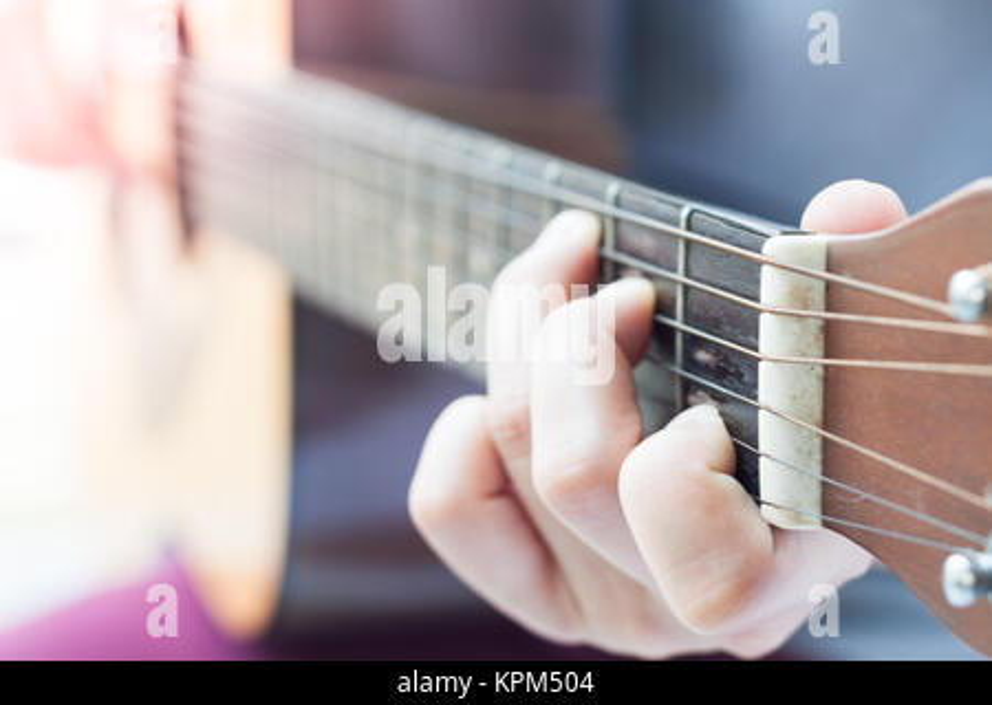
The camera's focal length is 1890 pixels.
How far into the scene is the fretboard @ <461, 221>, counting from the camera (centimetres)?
40.5 centimetres
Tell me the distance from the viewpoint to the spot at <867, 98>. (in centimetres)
45.3 centimetres
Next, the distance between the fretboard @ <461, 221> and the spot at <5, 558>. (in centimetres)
19.1 centimetres
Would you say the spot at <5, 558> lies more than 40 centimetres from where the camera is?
yes
